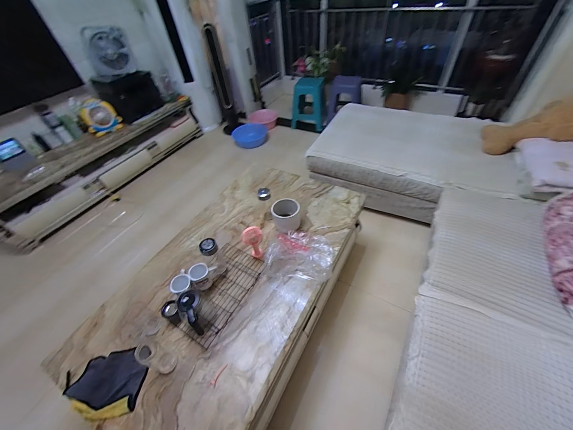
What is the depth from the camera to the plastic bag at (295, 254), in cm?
106.8
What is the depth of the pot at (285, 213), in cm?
118.2
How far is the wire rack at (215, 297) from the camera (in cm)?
100.3
